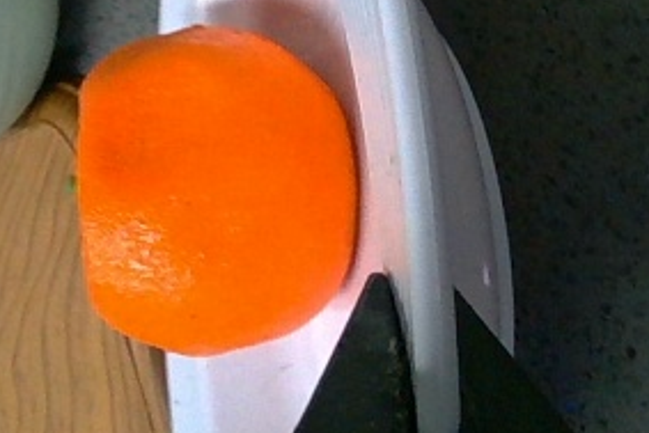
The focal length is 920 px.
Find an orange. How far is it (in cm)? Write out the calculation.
Pixel: (214, 163)
Opposite edges: (217, 28), (217, 351)
Apparent size = 351 - 28 = 323 px
Physical size ≈ 5.8 cm
Distance = focal length · physical size / apparent size = 920 · 5.8 / 323 = 16.5 cm
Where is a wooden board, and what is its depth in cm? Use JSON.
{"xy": [21, 415], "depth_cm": 37.8}
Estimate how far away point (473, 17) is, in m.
0.20
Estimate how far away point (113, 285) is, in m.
0.16
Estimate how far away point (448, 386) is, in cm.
7.9
